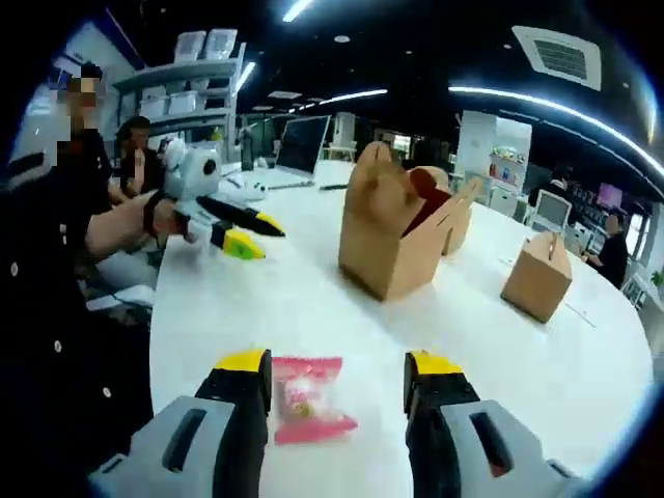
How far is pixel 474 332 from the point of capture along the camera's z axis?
0.201m

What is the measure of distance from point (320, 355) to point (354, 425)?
7.2 cm

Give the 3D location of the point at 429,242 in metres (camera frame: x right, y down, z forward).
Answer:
(0.101, -0.009, 0.227)

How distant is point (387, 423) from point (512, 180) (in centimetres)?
401.1

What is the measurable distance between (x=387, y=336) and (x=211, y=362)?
16.4 cm

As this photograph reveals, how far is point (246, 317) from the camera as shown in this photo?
200mm

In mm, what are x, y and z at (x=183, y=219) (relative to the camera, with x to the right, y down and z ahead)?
(-192, -39, 222)

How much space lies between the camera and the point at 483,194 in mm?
2598

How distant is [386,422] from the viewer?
119 mm

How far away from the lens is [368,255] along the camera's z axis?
0.800ft

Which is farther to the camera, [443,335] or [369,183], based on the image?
[369,183]

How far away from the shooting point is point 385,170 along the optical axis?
230 mm

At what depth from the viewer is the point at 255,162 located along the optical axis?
131.5 centimetres

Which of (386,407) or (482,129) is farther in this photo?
(482,129)

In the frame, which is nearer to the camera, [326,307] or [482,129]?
[326,307]

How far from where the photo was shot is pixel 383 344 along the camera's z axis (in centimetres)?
18.8

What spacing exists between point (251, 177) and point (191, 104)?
171.3cm

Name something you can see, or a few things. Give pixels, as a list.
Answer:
- pink packet (307, 399)
